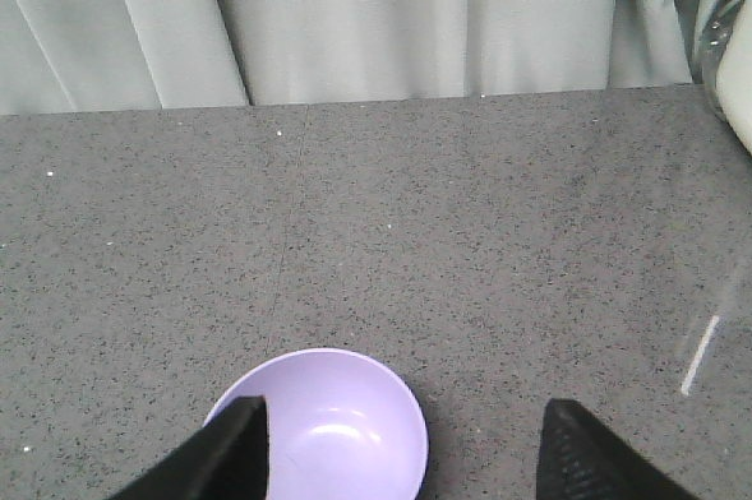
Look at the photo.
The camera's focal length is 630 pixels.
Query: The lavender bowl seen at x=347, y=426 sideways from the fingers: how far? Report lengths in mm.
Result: left: 38
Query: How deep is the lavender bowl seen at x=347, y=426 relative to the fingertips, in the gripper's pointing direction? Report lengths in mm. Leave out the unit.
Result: 255
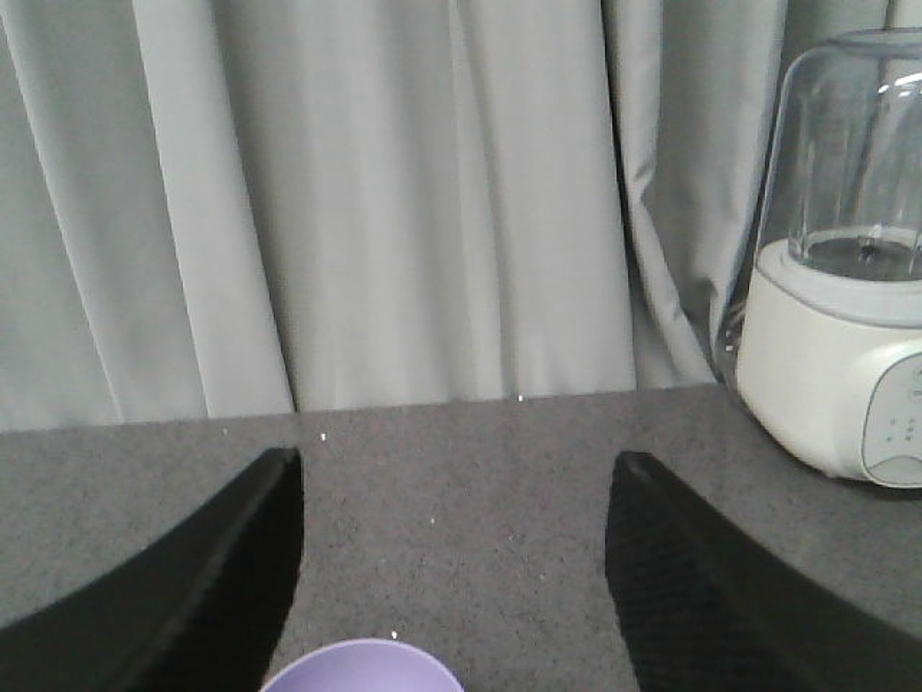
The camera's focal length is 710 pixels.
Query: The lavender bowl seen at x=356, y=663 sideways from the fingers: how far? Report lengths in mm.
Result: left: 63
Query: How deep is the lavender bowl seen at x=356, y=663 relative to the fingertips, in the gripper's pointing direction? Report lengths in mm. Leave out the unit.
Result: 238
